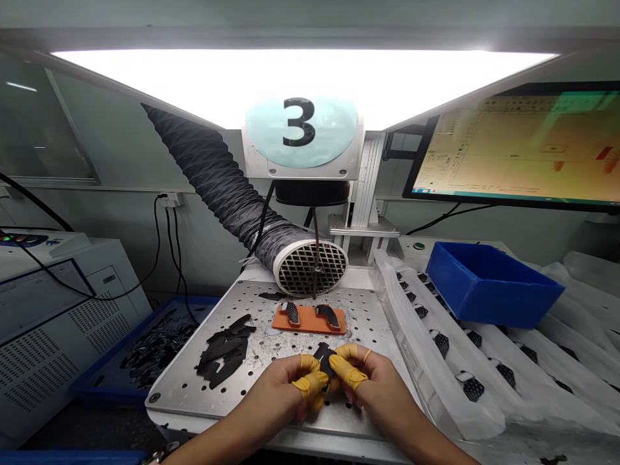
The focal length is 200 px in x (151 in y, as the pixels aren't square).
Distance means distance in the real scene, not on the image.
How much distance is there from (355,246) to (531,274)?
1.377ft

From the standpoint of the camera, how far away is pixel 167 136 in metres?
0.484

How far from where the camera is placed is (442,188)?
44.8 centimetres

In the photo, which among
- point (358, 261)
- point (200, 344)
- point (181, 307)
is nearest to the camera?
point (200, 344)

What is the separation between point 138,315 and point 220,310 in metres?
0.946

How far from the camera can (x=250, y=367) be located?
0.280 m

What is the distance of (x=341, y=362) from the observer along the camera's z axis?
9.29 inches

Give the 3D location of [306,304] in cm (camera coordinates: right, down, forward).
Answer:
(-0.7, 19.1, 41.1)

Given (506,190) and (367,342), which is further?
(506,190)

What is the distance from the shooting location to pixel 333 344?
1.064 feet

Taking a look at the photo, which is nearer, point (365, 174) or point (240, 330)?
point (240, 330)

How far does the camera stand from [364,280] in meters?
0.515

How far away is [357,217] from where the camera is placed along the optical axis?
527 millimetres

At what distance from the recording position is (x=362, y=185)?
481 mm

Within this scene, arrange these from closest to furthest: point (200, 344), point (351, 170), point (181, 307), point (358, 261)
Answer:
point (351, 170) < point (200, 344) < point (358, 261) < point (181, 307)

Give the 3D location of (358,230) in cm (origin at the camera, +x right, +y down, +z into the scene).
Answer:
(12.1, -0.7, 51.2)

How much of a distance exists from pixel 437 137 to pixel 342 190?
1.077 feet

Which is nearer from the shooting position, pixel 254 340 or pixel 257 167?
pixel 257 167

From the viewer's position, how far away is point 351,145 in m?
0.157

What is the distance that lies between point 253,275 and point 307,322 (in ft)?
0.732

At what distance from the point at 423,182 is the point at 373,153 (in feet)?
0.451

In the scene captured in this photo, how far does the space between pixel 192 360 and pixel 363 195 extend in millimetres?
510

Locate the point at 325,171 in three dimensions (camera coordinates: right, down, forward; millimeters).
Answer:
(12, -68, 169)
